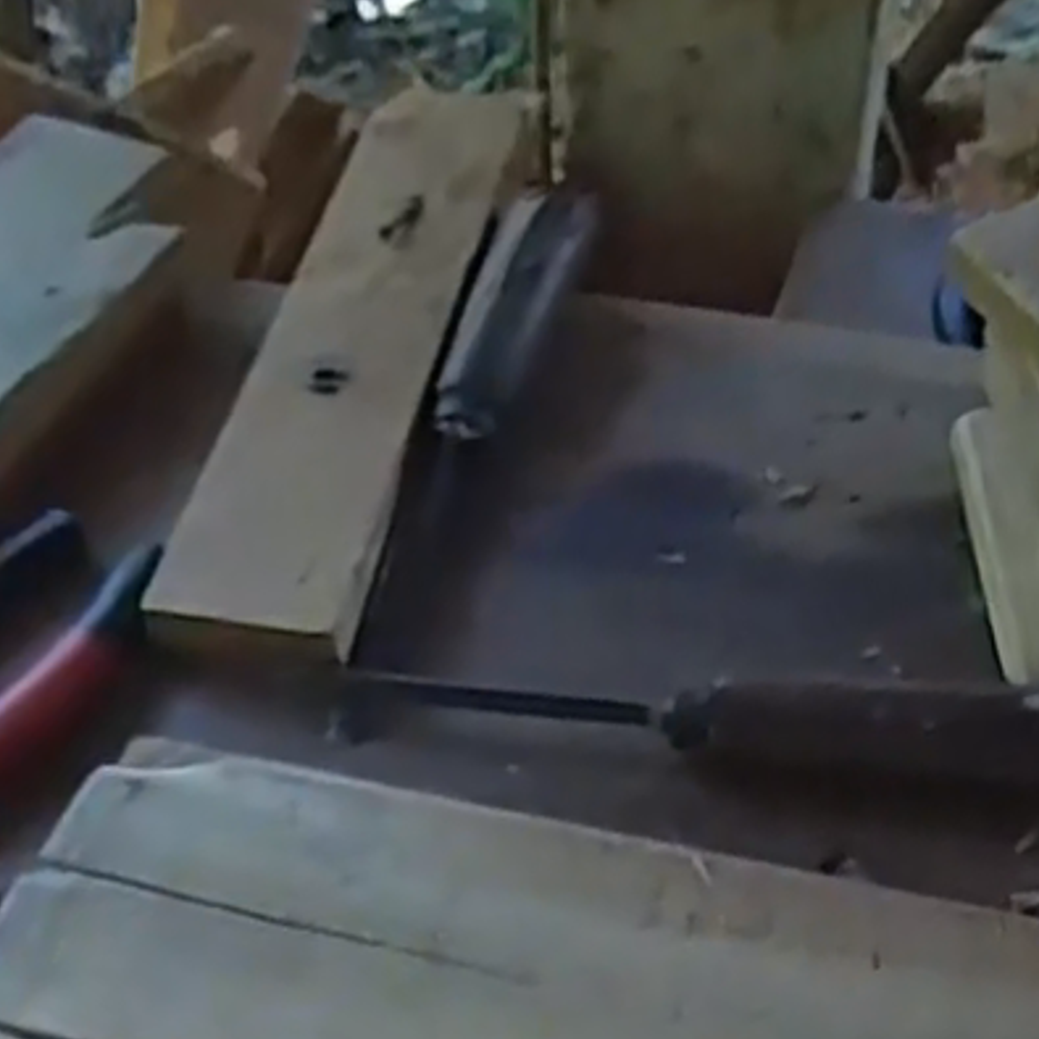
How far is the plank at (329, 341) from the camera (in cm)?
54.3
